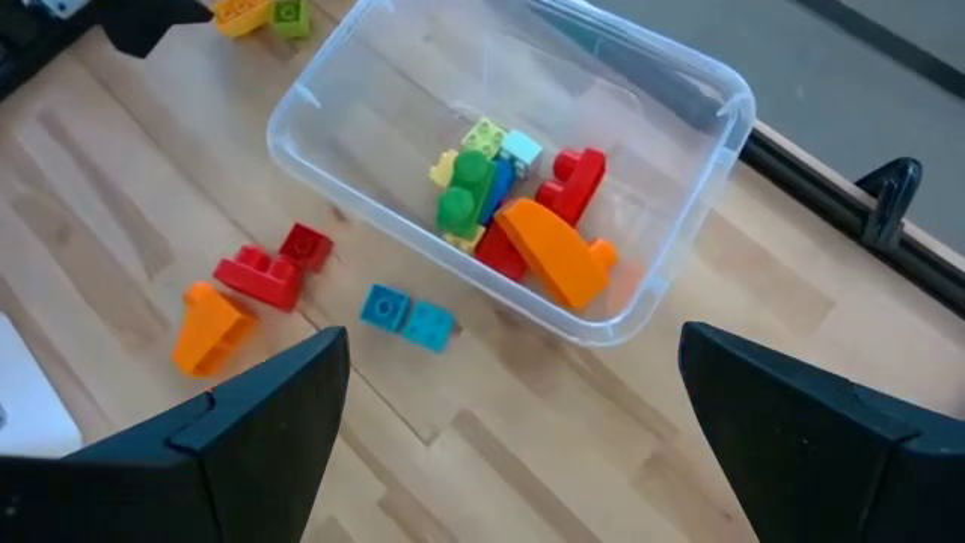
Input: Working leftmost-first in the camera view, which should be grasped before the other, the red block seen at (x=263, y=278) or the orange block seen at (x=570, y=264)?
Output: The red block
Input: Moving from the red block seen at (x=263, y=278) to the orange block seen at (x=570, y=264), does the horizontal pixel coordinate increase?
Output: Yes
